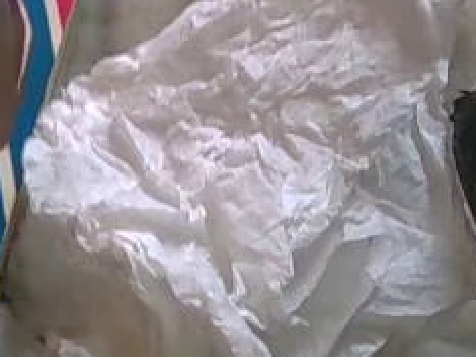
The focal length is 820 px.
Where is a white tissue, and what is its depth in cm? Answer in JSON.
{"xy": [246, 224], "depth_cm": 9.1}
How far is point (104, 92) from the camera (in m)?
0.11
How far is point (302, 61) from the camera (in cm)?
10.3
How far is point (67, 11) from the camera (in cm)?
11.5
